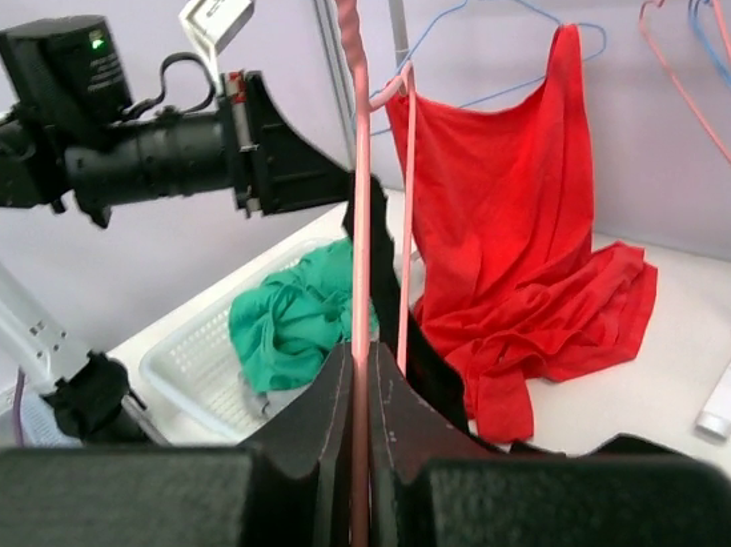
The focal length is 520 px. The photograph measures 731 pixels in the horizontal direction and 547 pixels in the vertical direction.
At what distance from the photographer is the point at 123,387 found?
627 mm

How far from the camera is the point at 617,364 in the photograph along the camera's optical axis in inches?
25.33

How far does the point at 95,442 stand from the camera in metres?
0.628

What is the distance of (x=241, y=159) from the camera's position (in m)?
0.361

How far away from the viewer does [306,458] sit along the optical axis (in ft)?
0.232

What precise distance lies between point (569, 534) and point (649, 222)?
934 mm

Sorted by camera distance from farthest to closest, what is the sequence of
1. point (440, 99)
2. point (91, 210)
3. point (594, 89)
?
point (440, 99)
point (594, 89)
point (91, 210)

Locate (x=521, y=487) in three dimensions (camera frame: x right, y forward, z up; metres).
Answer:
(0.010, 0.032, -0.013)

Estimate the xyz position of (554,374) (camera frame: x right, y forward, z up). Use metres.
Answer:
(0.234, 0.637, -0.125)

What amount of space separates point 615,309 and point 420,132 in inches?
13.98

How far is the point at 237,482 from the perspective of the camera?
3.3 centimetres

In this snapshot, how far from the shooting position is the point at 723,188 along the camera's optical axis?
2.433ft

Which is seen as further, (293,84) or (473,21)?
(293,84)

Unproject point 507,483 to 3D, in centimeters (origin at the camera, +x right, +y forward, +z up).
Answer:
(0.9, 3.2, -1.3)

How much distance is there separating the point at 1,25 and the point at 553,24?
2.601 ft

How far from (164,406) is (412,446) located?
0.750m

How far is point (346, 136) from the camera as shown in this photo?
1226 millimetres

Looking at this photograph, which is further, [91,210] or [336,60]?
[336,60]

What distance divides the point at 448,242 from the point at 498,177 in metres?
0.130

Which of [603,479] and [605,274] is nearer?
[603,479]

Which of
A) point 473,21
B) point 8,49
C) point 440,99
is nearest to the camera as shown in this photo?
point 8,49

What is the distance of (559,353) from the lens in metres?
0.638

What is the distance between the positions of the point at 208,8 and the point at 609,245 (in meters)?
0.659
